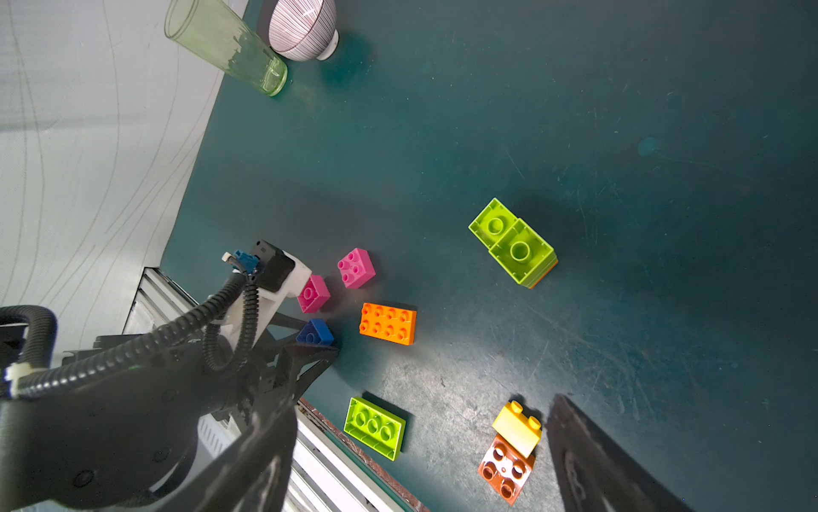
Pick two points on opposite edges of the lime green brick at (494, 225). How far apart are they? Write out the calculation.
Actual size ≈ 2.7 cm
Edge pixels: (481, 212), (503, 234)
Size in pixels = √((503 − 481)² + (234 − 212)²) = 31 px
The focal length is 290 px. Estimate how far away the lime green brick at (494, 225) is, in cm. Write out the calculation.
Depth = focal length × actual size / size in pixels = 290 × 2.7 / 31 = 25.3 cm
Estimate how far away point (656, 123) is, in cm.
23.2
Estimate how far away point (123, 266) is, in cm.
57.8
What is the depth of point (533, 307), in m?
0.249
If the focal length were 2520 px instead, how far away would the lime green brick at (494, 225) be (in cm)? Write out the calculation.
Depth = focal length × actual size / size in pixels = 2520 × 2.7 / 31 = 219.5 cm
